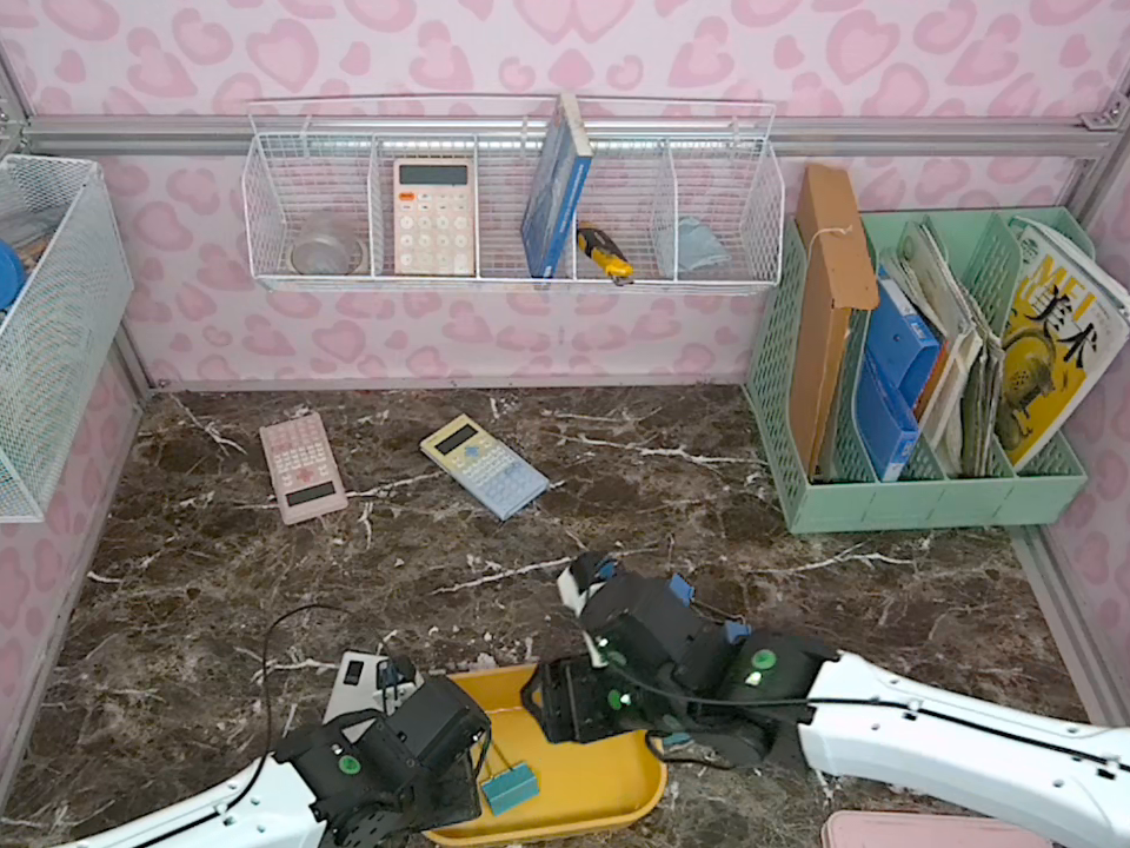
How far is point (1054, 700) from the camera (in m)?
0.929
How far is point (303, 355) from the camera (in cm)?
123.6
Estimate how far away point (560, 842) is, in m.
0.837
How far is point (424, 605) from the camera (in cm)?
100.9
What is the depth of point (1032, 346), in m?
1.040
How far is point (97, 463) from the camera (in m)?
1.178
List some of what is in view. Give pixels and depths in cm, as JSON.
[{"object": "yellow black toy", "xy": [595, 244], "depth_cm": 97.6}, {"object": "green file organizer", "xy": [919, 369], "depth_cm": 97.7}, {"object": "yellow magazine", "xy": [1071, 317], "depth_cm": 98.8}, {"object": "blue yellow calculator", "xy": [499, 476], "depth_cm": 111.0}, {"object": "blue folder", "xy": [902, 349], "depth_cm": 97.9}, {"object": "blue book in shelf", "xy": [556, 197], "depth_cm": 89.6}]
